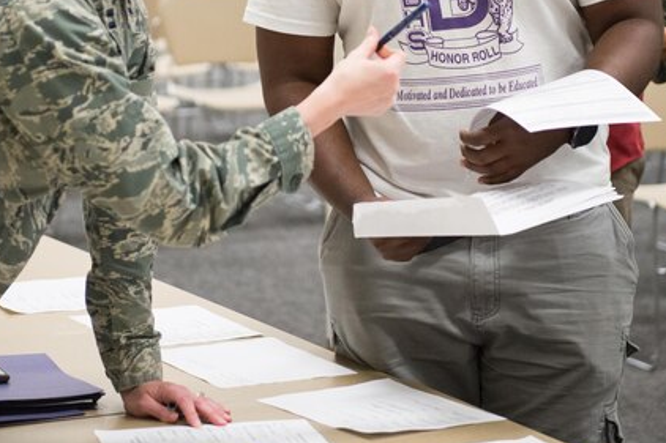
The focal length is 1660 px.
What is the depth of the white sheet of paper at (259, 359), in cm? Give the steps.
Edges: (162, 350), (354, 372)
True span ≈ 28.6 cm
Span in pixels = √((354 - 162)² + (372 - 350)²) = 193 px
Depth = focal length × true span / span in pixels = 1660 × 28.6 / 193 = 246.0 cm
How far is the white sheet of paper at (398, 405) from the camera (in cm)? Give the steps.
Edges: (263, 401), (502, 419)
True span ≈ 32.0 cm
Span in pixels = √((502 - 263)² + (419 - 401)²) = 240 px
Depth = focal length × true span / span in pixels = 1660 × 32.0 / 240 = 221.3 cm
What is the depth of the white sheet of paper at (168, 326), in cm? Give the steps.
Edges: (71, 317), (259, 335)
True span ≈ 30.3 cm
Span in pixels = √((259 - 71)² + (335 - 317)²) = 189 px
Depth = focal length × true span / span in pixels = 1660 × 30.3 / 189 = 266.1 cm
